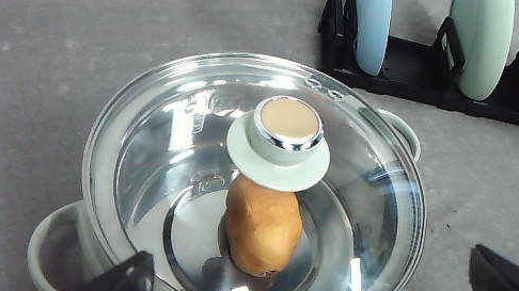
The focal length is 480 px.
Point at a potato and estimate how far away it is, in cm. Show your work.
Position in the image: (264, 222)
Opposite edges: (226, 217), (297, 243)
Apparent size = sqrt((297 - 226)**2 + (243 - 217)**2) = 76 px
Actual size ~ 6.1 cm
Depth = focal length * actual size / apparent size = 480 * 6.1 / 76 = 38.5 cm
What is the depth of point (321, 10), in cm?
76.5
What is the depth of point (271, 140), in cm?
29.8
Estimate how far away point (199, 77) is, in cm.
39.6
